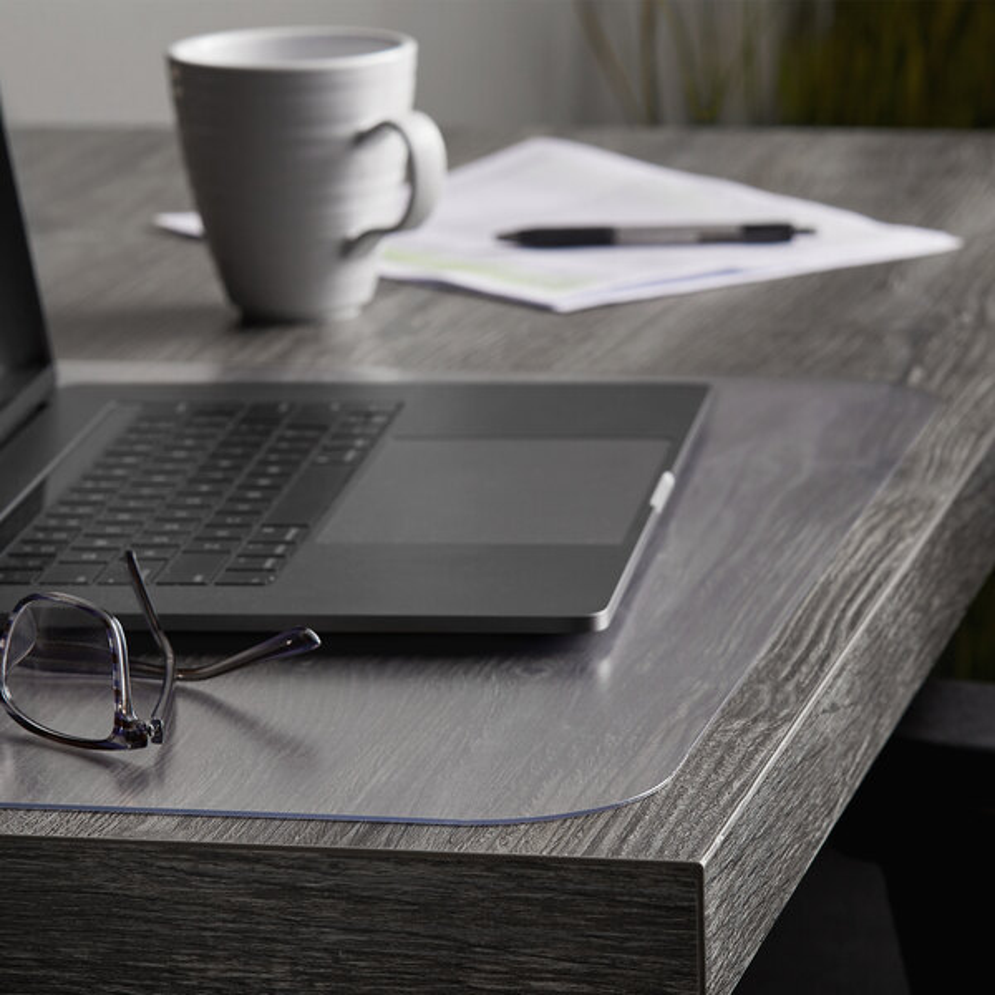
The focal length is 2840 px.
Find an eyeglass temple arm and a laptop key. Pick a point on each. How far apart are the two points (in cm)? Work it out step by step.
Eyeglass temple arm: pixel (160, 644), depth ≈ 80.6 cm
Laptop key: pixel (193, 567), depth ≈ 86.2 cm
Difference in the image plane ≈ 2.1 cm
Depth difference = 86.2 - 80.6 = 5.6 cm
Total distance = sqrt(difference in the image plane^2 + depth difference^2) = sqrt(2.1^2 + 5.6^2) = 6.0 cm
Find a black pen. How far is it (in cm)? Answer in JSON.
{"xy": [654, 234], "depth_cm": 120.4}
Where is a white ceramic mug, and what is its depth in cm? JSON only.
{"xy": [304, 160], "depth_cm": 109.5}
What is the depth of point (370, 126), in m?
1.100
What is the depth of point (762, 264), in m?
1.176
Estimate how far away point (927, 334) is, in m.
1.080
